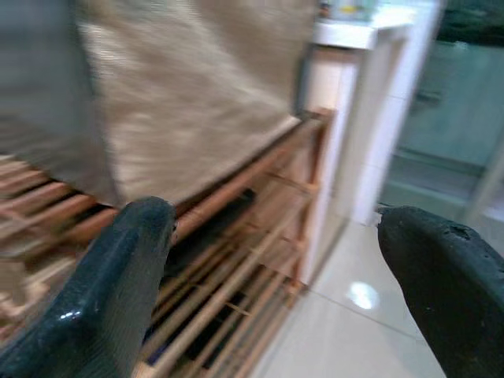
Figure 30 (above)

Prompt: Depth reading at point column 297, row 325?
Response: ~93.1 cm

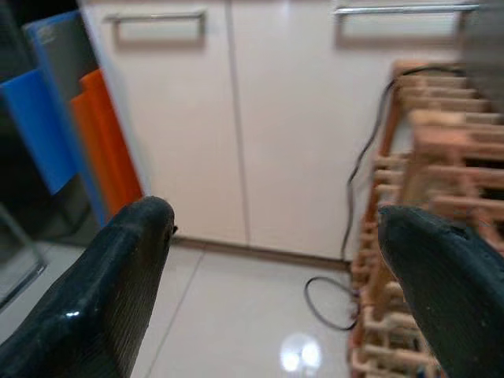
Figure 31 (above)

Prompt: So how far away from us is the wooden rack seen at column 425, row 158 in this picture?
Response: ~35.1 cm

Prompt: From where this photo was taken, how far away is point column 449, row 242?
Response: ~7.0 cm

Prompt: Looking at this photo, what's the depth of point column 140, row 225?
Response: ~7.7 cm

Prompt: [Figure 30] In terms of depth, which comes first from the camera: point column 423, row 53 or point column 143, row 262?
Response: point column 143, row 262

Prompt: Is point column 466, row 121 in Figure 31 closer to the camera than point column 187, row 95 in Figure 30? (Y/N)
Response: N

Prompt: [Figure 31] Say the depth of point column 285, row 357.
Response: ~77.6 cm

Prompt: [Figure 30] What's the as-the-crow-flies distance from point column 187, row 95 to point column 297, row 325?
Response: ~82.0 cm

